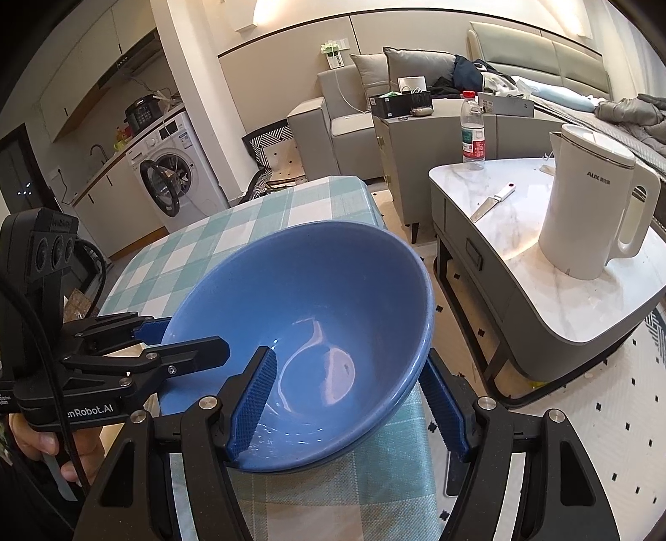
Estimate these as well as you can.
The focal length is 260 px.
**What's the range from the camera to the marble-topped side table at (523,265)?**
32.1 cm

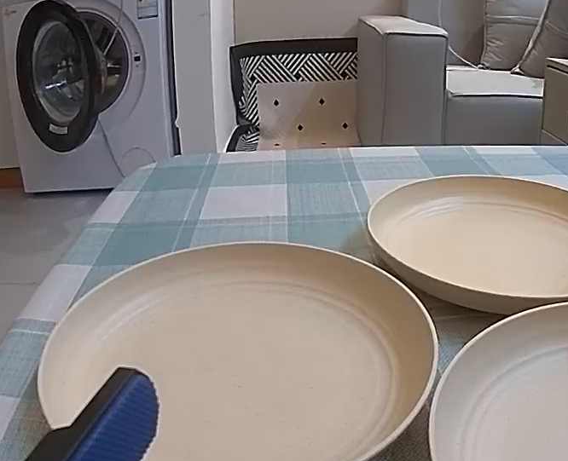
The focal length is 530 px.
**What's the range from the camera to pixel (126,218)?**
45.7 cm

